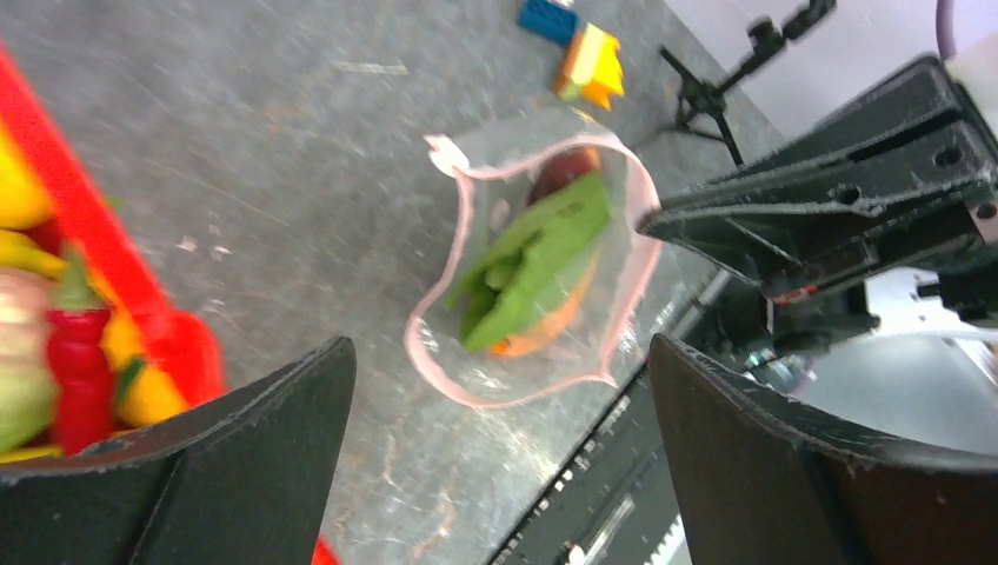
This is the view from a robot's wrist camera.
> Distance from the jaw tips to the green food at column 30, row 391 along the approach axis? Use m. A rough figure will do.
0.04 metres
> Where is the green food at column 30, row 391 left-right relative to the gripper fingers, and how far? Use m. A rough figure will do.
left 0.24 metres
